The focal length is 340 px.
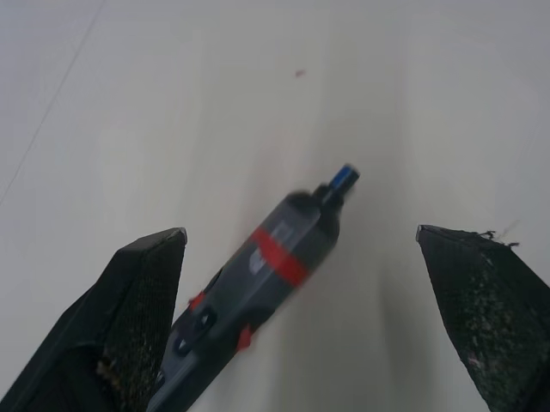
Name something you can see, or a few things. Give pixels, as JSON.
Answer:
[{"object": "red band", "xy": [278, 257]}]

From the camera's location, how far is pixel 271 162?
205mm

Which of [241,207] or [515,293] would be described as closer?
[515,293]

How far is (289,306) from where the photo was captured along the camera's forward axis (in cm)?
17.3

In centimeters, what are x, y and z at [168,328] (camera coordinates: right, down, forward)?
(-2.8, 3.1, 8.6)

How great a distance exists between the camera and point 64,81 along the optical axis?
0.31m

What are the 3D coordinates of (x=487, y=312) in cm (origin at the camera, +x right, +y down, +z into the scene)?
(4.4, 2.2, 6.9)

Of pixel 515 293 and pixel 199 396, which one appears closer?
pixel 515 293

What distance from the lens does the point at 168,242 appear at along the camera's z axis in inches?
3.44

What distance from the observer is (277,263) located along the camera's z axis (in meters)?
0.16

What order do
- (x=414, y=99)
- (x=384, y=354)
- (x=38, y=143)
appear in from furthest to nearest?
(x=38, y=143), (x=414, y=99), (x=384, y=354)

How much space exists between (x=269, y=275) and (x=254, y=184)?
0.07m

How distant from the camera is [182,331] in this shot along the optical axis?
6.20 inches

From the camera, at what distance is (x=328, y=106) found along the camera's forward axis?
0.21 m

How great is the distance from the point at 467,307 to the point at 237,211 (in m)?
0.14

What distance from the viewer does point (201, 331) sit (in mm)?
155

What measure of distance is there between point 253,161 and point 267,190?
0.02m

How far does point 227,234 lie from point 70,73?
249 millimetres
